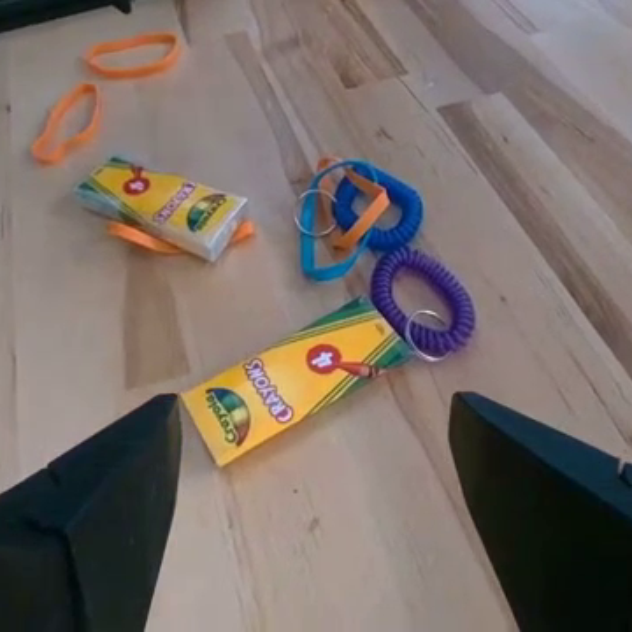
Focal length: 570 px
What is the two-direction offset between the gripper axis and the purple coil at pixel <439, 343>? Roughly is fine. right 0.06 metres and down 0.05 metres
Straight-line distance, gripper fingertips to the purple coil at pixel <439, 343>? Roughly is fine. about 0.16 metres
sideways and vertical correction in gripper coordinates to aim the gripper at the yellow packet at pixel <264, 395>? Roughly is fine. left 0.02 metres and down 0.06 metres
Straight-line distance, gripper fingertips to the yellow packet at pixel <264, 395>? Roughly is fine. about 0.13 metres
